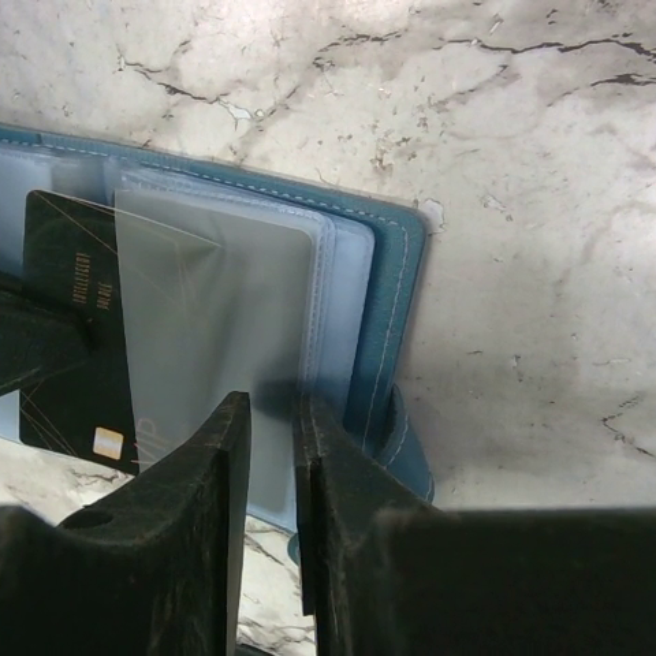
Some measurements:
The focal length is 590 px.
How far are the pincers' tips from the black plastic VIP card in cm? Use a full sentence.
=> Distance from the claw tips to the black plastic VIP card is estimated at 6.4 centimeters.
